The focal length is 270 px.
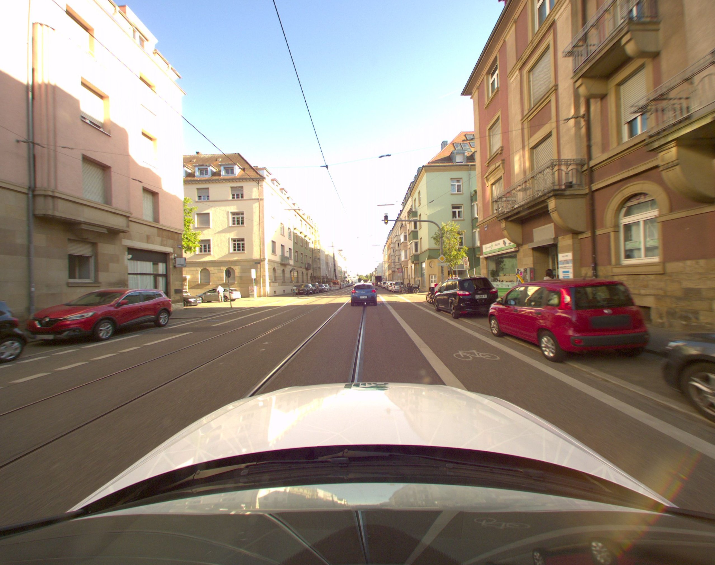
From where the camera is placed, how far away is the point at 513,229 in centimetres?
1242

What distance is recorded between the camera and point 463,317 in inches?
434

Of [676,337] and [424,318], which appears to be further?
[424,318]

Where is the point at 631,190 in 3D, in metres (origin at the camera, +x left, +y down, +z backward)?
(-7.72, -2.55, -7.43)

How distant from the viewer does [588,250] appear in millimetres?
8990

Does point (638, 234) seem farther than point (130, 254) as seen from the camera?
No

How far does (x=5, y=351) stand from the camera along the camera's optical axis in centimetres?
659

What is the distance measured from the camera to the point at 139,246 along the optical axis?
15163 mm

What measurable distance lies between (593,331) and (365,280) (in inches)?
507

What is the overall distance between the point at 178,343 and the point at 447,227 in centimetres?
2647

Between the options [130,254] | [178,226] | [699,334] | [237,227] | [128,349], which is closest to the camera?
[699,334]

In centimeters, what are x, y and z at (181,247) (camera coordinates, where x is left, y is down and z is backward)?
(1186, -231, -1851)

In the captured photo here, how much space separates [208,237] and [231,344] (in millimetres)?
31228

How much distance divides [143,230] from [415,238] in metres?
31.3

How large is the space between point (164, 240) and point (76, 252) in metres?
5.04

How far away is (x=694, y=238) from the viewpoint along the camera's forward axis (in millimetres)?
6017

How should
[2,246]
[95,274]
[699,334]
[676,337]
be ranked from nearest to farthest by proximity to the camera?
1. [699,334]
2. [676,337]
3. [2,246]
4. [95,274]

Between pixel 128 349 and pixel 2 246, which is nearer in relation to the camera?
pixel 128 349

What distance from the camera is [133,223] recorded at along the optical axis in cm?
1480

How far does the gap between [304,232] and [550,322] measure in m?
52.7

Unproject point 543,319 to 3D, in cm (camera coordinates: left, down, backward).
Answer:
(-368, 72, -527)

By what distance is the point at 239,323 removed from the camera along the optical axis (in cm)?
1138

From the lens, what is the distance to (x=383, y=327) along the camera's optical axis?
9.07 metres
